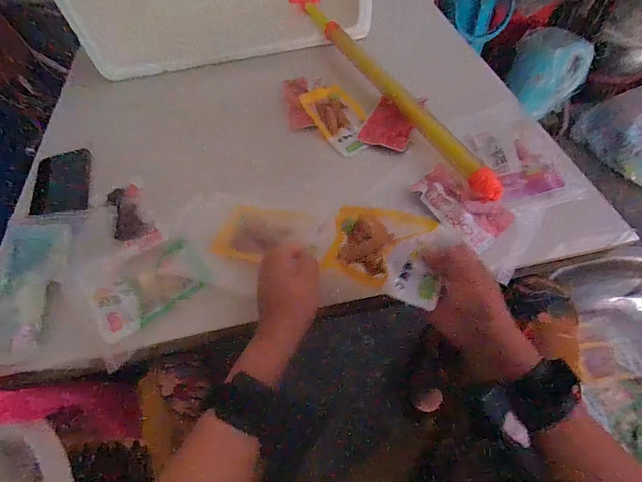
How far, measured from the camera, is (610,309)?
0.748 meters

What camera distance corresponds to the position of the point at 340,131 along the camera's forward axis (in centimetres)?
52.1

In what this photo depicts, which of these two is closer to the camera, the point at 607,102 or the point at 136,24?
the point at 136,24

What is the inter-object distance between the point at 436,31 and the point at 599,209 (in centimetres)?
50.2

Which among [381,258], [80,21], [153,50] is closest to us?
[381,258]

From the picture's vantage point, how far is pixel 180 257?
414mm

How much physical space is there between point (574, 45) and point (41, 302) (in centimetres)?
120.7

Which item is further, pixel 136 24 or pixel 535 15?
pixel 535 15

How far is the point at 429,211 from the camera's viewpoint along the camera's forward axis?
42.9 centimetres

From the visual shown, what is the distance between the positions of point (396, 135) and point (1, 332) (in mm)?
542

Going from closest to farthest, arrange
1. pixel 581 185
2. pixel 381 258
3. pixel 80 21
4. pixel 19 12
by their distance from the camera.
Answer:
1. pixel 381 258
2. pixel 581 185
3. pixel 80 21
4. pixel 19 12

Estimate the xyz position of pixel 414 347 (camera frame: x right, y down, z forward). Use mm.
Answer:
(78, 89, 288)

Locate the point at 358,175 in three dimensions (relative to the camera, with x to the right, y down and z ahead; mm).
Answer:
(51, -89, 469)

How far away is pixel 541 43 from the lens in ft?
3.041

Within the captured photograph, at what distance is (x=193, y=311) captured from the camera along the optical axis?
1.285ft

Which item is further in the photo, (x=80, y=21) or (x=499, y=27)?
(x=499, y=27)

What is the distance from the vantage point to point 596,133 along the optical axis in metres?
0.983

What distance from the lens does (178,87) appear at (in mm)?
644

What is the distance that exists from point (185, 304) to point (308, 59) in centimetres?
49.0

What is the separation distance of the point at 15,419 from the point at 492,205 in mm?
591

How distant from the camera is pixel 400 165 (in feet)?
1.545

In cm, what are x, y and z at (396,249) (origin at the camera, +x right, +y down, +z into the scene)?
(7.2, 0.8, 32.5)

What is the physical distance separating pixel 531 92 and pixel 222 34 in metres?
0.859
